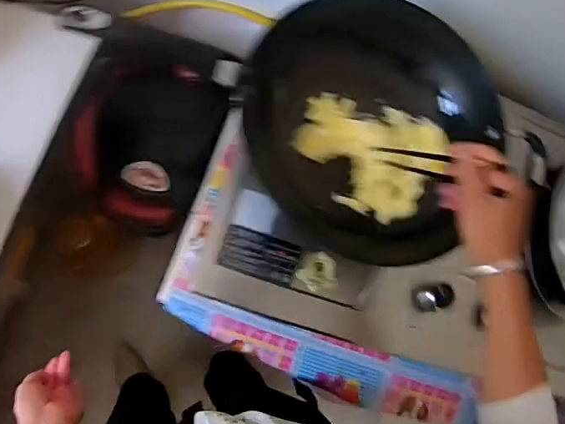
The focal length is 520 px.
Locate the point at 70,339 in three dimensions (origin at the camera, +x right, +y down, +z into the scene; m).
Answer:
(-0.507, 0.317, 1.155)

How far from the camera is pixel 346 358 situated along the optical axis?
76.6 centimetres

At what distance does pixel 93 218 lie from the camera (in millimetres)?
1097

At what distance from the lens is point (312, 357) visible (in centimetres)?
76.4

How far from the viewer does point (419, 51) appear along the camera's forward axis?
0.58 metres

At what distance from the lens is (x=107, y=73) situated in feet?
3.56

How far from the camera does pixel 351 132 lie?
0.63m

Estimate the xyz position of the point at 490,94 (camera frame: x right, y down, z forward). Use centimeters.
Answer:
(26.2, -14.0, 59.2)

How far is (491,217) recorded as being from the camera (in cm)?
41.5

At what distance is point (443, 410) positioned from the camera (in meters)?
0.78

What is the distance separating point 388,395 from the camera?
76.4 cm
